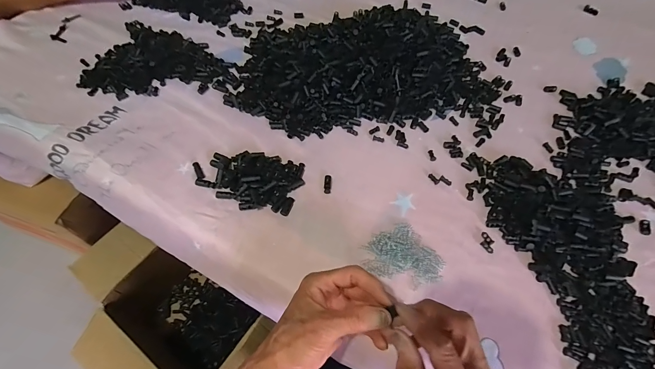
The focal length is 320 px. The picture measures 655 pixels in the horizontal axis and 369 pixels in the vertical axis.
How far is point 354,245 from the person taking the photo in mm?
377

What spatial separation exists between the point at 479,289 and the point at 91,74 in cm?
67.0

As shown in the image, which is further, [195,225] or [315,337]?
[195,225]

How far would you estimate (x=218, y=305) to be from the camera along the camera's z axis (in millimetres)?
839

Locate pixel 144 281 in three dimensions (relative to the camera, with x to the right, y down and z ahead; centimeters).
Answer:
(-43.1, 22.7, 74.2)

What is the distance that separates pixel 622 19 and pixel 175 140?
2.914 ft

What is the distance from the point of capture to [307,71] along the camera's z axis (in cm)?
49.4

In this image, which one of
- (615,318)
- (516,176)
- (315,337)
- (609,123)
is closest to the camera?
(315,337)

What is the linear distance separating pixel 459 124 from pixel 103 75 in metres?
0.584

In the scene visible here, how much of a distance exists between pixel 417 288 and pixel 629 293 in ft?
0.763

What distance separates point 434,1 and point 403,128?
387 millimetres

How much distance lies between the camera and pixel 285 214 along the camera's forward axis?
0.395 metres

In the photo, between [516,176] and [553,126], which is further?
[553,126]

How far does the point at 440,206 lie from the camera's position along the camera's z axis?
16.25 inches

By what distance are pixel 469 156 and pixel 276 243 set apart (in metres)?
0.297

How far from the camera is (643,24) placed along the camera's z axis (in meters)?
0.640

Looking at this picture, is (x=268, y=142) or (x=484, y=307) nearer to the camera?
(x=484, y=307)

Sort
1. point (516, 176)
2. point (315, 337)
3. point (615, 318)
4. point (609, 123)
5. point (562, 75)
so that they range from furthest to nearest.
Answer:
point (562, 75), point (609, 123), point (516, 176), point (615, 318), point (315, 337)

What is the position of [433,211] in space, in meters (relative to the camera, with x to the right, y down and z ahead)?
(0.138, 0.035, 0.409)

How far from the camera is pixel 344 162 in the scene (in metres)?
0.441

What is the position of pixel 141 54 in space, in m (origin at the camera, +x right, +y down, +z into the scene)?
(-0.317, -0.221, 0.537)

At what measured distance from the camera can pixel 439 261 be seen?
1.200 feet

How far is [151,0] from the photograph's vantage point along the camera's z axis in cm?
67.2
